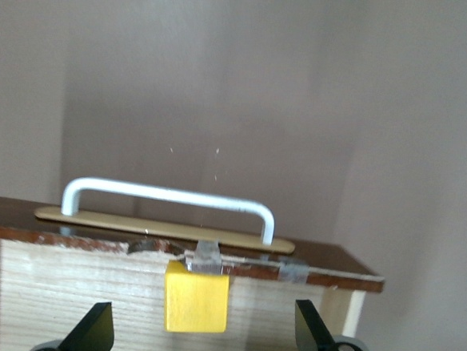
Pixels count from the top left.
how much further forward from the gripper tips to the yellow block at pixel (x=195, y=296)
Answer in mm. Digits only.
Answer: 58
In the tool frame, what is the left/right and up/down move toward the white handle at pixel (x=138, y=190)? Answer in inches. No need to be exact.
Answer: left 2, up 2
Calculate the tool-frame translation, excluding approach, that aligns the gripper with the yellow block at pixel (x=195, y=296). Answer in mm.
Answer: left 10, down 22
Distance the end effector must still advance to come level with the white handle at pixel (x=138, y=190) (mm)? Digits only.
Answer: 75
